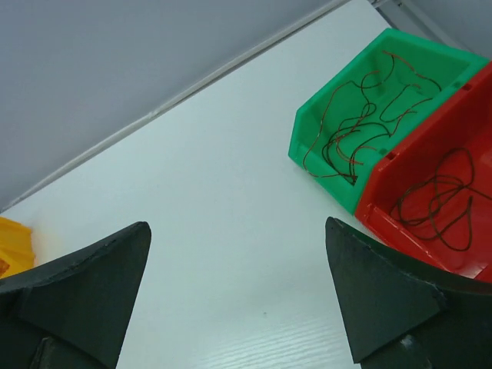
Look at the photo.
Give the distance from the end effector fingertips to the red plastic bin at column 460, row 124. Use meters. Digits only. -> 0.264
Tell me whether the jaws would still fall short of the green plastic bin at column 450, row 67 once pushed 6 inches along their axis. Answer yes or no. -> yes
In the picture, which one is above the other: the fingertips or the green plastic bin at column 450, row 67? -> the green plastic bin at column 450, row 67
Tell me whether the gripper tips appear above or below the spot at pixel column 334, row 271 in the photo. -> above
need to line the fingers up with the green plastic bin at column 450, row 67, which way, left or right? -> right
